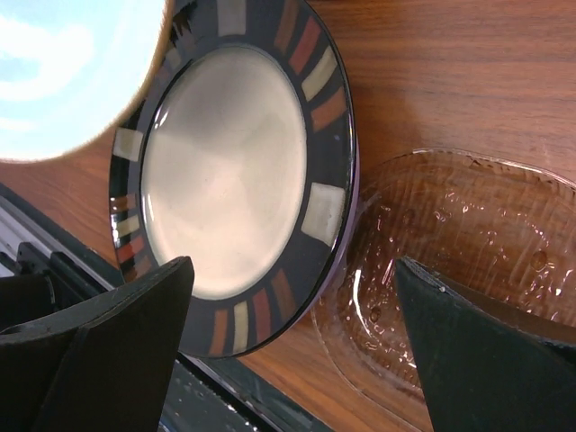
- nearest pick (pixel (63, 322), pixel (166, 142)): Pixel (63, 322)
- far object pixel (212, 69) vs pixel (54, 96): Pixel (212, 69)
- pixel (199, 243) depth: 9 in
